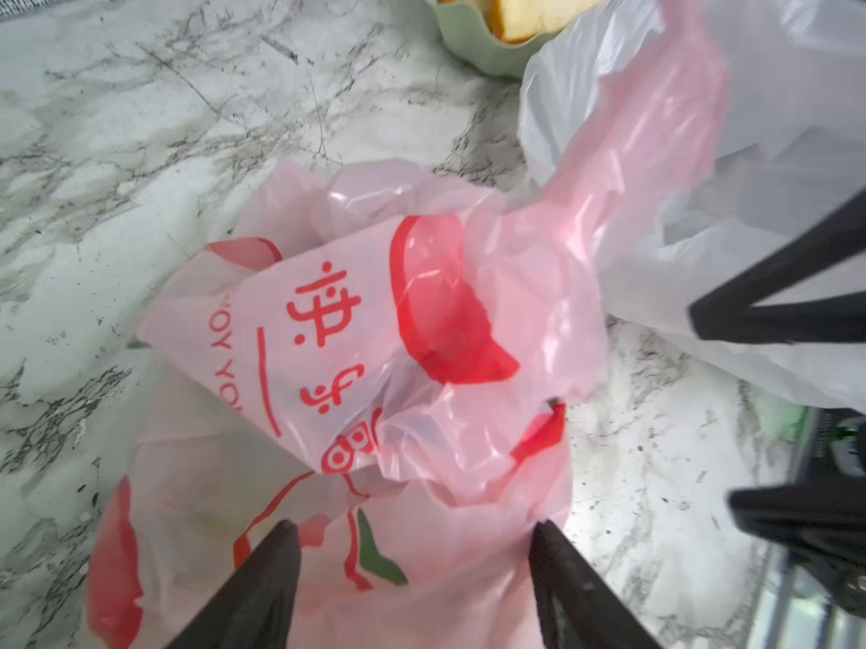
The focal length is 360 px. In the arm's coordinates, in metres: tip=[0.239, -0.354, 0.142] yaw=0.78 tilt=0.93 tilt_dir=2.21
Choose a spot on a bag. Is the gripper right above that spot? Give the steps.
Bag: at (820, 125)
Spot straight below the gripper: (367, 526)
Gap right in the image ≈ 0.287 m
Gap up in the image ≈ 0.227 m
Image right, in the arm's axes = (cos(yaw), sin(yaw)) = (cos(0.78), sin(0.78)) = (0.711, 0.703)
Image up, in the arm's axes = (-sin(yaw), cos(yaw)) = (-0.703, 0.711)
Move = gap right × image right + gap up × image up = 0.287 × (0.711, 0.703) + 0.227 × (-0.703, 0.711) = (0.044, 0.363) m
Target = tip + move = (0.239, -0.354) + (0.044, 0.363) = (0.283, 0.009) m
Distance to move = √(0.044² + 0.363²) = 0.366 m
Lined up (within 0.02 m)? 0.366 ≥ 0.02, so no
